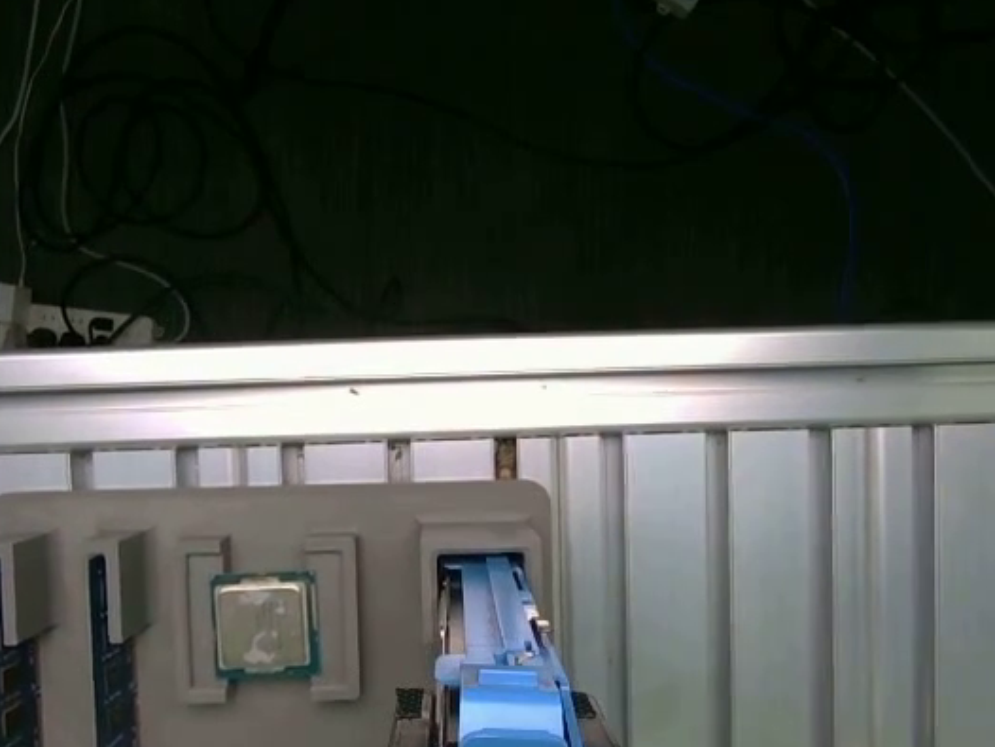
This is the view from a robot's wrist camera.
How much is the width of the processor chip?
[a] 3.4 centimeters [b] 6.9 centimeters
[a]
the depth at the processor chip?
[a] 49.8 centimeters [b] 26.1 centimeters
[b]
